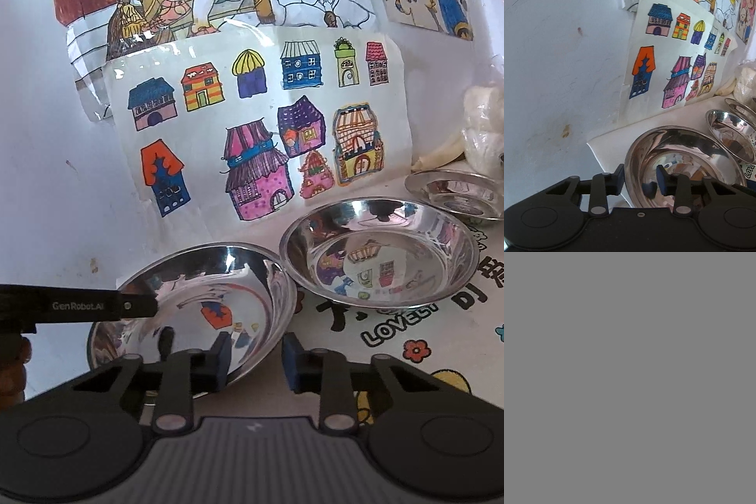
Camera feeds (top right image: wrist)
Depth-wise, the shallow steel plate at pixel column 744, row 114 or the large steel bowl at pixel column 682, row 153: which comes first? Reply in plain English. Measured from the camera, the closer of the shallow steel plate at pixel column 744, row 114 and the large steel bowl at pixel column 682, row 153 is the large steel bowl.
Depth-wise, the spot at column 613, row 63 or the spot at column 553, row 59: which comes first? Reply in plain English. Measured from the camera, the closer of the spot at column 613, row 63 and the spot at column 553, row 59 is the spot at column 553, row 59.
Depth-wise, the spot at column 683, row 193 or the spot at column 531, row 129: which comes first? Reply in plain English. Measured from the camera, the closer of the spot at column 683, row 193 and the spot at column 531, row 129 is the spot at column 683, row 193.
Depth-wise, the spot at column 615, row 16 or the spot at column 649, row 158: which comes first? Reply in plain English. Measured from the camera, the closer of the spot at column 615, row 16 and the spot at column 649, row 158 is the spot at column 615, row 16.
How far is the spot at column 558, row 106 from me, looking through this camera? No need to be exact. Reply in plain English. From the viewpoint of this photo, the spot at column 558, row 106 is 6 in away.
distance the spot at column 683, row 193 and the large steel bowl at pixel column 682, row 153
No need to be exact. Reply in plain English. The direct distance between the spot at column 683, row 193 and the large steel bowl at pixel column 682, row 153 works out to 5 in.
Report the point-to-point distance between the spot at column 613, row 63 and the shallow steel plate at pixel column 744, row 114. No need to be exact. Reply in plain English. The distance of the spot at column 613, row 63 from the shallow steel plate at pixel column 744, row 114 is about 17 in.
How far apart are the spot at column 558, row 106 and the spot at column 649, row 158 in real space, point to point? No need to be exact. Reply in plain English. The spot at column 558, row 106 and the spot at column 649, row 158 sit about 5 in from each other.
